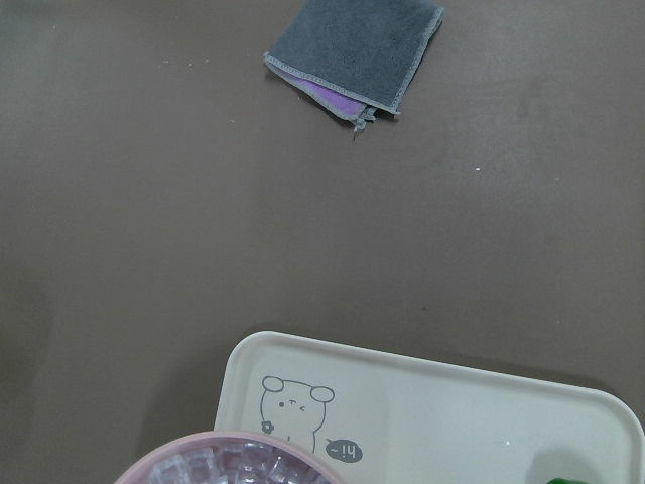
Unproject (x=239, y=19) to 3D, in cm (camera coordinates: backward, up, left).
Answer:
(-45.9, 21.7, 8.3)

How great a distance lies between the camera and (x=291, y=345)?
0.380 metres

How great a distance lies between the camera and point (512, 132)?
38.5cm

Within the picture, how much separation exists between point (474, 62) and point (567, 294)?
0.210 meters

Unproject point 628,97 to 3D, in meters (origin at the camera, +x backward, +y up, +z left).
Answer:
(-0.373, 0.115, -0.245)

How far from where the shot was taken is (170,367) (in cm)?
40.1

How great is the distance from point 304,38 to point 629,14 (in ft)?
0.906

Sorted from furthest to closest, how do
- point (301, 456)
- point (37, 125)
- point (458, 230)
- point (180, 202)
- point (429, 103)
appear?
point (37, 125), point (180, 202), point (429, 103), point (458, 230), point (301, 456)

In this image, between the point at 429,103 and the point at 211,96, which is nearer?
the point at 429,103

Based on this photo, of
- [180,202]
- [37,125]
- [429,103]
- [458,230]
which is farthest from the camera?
[37,125]

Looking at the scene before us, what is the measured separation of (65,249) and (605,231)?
0.471 m

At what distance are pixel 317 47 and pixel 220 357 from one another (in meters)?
0.289

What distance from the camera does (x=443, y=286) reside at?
371mm

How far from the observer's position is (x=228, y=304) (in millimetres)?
402

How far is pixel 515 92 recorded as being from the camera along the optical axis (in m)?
0.392

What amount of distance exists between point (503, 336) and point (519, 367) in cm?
2.5

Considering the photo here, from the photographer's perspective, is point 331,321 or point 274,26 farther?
point 274,26

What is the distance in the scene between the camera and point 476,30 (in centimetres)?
41.0

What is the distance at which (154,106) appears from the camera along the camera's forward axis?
0.457m

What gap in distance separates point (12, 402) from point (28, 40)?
0.377 metres

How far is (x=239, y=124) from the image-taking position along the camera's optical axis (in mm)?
435

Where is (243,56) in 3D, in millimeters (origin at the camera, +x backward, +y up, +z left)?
(-449, 177, 77)

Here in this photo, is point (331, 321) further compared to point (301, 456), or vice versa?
point (331, 321)
